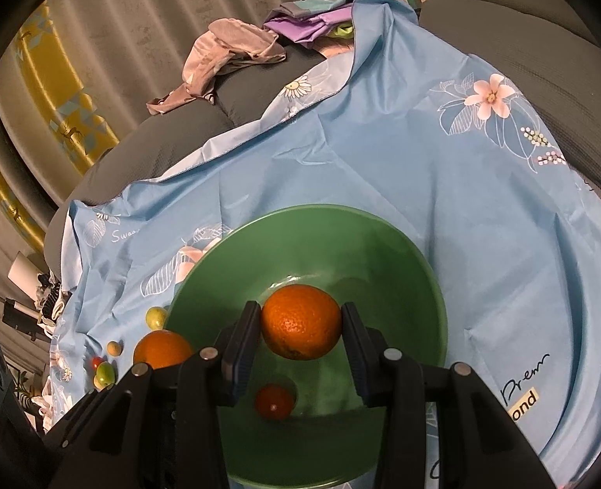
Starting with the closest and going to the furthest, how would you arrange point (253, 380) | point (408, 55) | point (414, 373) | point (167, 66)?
point (414, 373), point (253, 380), point (408, 55), point (167, 66)

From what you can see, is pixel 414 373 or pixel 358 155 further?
pixel 358 155

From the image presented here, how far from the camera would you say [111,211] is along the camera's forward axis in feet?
1.396

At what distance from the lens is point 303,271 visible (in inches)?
9.04

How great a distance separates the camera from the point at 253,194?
1.202 feet

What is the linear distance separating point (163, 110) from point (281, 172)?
0.382 meters

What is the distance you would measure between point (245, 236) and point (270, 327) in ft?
0.404

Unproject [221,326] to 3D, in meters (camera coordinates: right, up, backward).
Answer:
(-0.078, -0.080, -0.217)

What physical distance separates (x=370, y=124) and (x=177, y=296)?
1.410 ft

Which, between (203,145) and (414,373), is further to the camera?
(203,145)

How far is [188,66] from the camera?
1.363 ft

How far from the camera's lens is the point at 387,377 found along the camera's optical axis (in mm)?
66

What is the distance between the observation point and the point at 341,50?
16.75 inches

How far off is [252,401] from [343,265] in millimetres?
148

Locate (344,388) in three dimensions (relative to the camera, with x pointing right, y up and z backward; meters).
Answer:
(0.034, -0.113, -0.162)

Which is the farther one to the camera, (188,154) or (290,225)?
(188,154)

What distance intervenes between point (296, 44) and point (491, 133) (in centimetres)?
47.4

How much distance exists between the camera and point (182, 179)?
488 mm

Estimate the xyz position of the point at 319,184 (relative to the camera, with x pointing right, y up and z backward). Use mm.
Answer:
(27, 87, -336)

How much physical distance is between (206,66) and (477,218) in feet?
1.905

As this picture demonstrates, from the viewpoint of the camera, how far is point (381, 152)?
348 millimetres

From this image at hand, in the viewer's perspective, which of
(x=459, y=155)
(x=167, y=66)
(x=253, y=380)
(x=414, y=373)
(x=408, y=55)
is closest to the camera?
(x=414, y=373)

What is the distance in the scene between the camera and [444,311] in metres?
0.104
